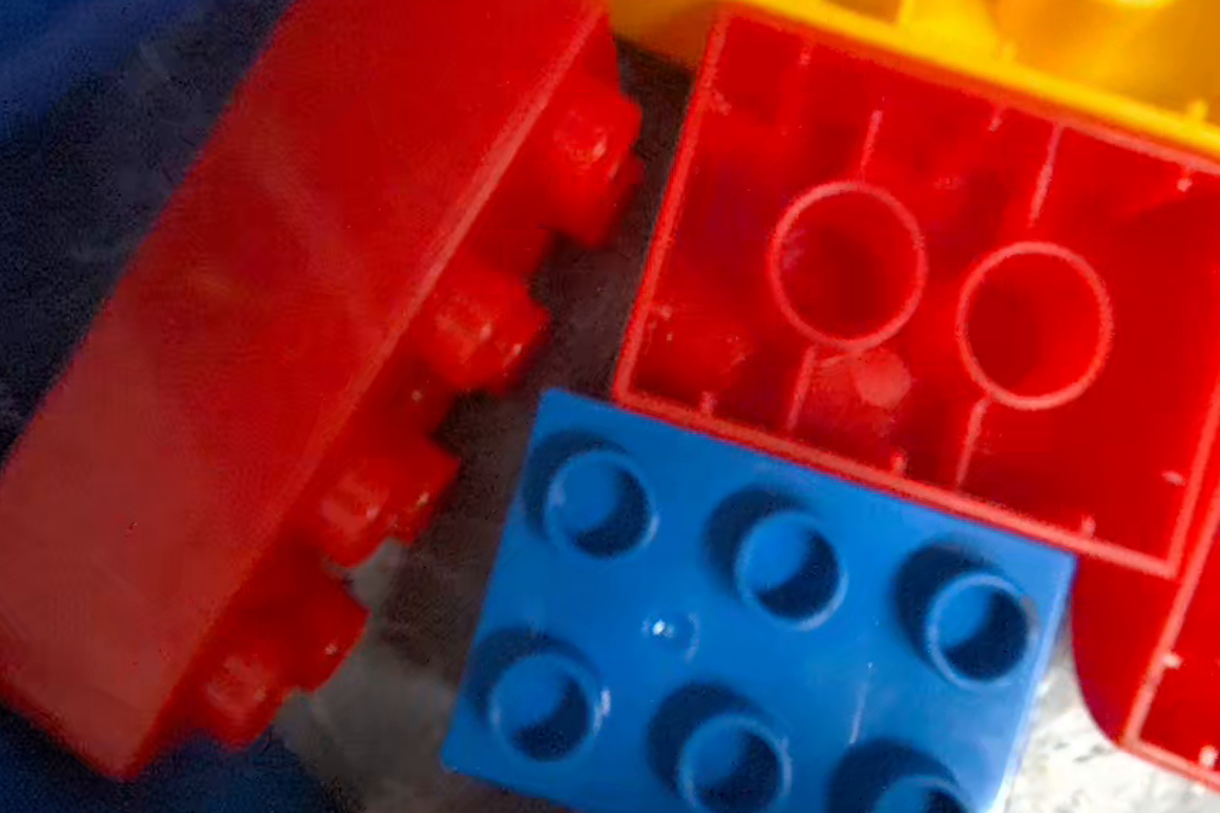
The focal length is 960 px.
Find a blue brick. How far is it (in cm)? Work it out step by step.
Location: (755, 662)
Edges: (493, 577), (1023, 738)
Span in pixels = √((1023 - 493)² + (738 - 577)²) = 554 px
Physical span ≈ 4.6 cm
Distance from the camera = focal length · physical span / span in pixels = 960 · 4.6 / 554 = 8.0 cm
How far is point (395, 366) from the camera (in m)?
0.072
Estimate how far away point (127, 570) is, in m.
0.070
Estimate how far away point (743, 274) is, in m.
0.084
